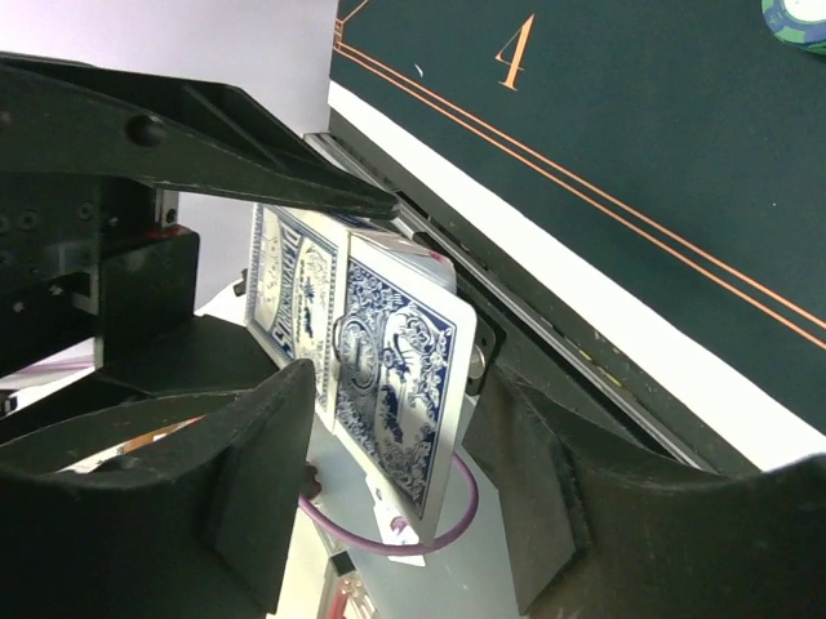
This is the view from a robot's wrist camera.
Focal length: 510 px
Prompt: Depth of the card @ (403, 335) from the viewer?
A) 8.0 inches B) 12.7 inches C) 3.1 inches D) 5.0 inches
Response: D)

